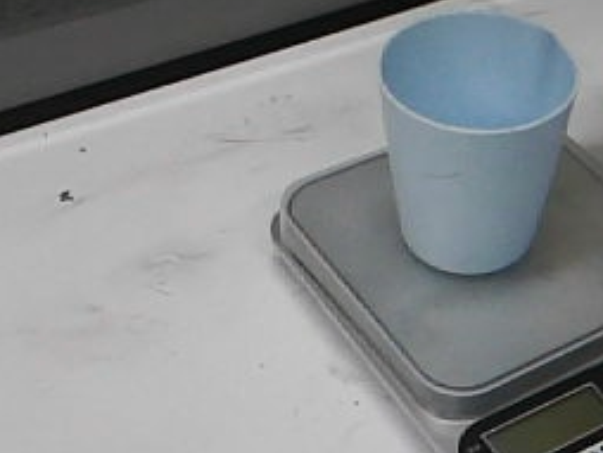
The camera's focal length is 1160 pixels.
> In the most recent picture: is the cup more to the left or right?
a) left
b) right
b)
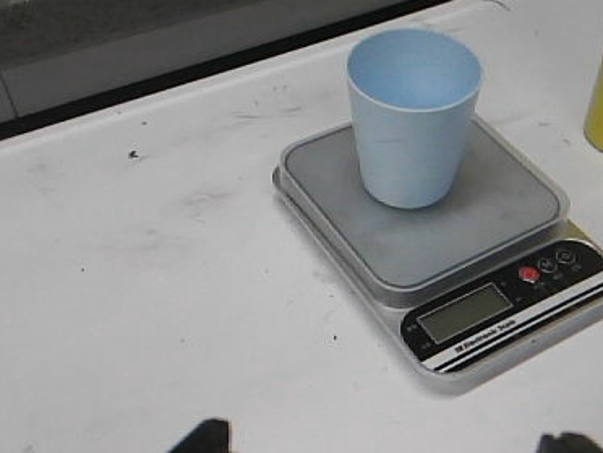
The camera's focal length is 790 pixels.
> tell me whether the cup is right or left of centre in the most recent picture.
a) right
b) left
a)
